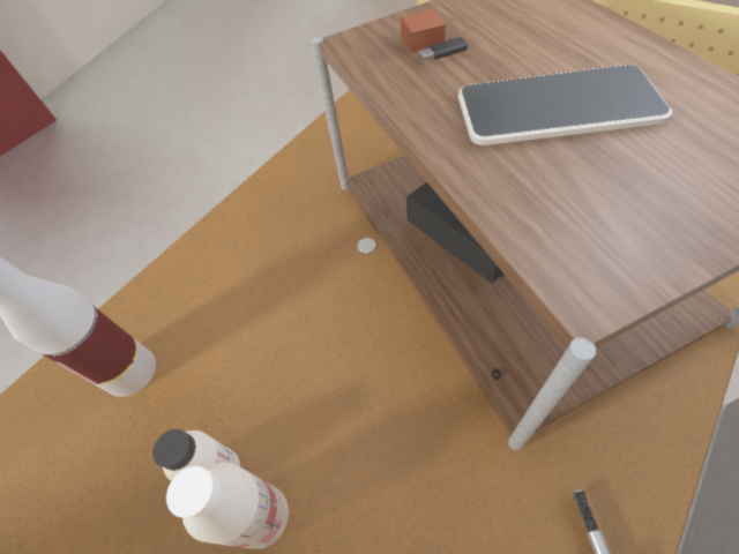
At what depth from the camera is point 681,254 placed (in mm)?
269

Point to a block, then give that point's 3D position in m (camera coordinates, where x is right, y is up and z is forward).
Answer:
(422, 30), at (0.050, 0.236, 0.414)

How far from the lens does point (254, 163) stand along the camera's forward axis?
76.65 inches

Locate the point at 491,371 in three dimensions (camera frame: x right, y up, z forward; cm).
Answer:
(12.6, -9.7, 44.7)

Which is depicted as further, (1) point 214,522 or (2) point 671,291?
(1) point 214,522

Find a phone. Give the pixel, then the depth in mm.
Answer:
[561, 105], 349 mm

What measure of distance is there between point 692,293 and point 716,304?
0.872 ft

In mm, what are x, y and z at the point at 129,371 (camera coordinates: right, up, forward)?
(-257, -101, 464)

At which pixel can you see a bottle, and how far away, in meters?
[228, 506], 0.299 meters

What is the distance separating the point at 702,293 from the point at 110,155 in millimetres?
2364

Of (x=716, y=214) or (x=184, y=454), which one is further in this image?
(x=184, y=454)

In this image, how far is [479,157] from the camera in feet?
1.105

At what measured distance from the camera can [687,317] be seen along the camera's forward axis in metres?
0.457

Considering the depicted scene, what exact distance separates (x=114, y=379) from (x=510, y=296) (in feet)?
1.439

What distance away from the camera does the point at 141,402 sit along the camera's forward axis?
18.97 inches

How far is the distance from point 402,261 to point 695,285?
0.320 metres

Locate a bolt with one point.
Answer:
[590,523]

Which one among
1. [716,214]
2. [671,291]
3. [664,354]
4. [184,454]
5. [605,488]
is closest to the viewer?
[671,291]

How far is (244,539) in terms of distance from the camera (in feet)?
1.089

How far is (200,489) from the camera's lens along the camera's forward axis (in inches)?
11.08

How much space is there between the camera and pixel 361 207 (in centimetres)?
59.9
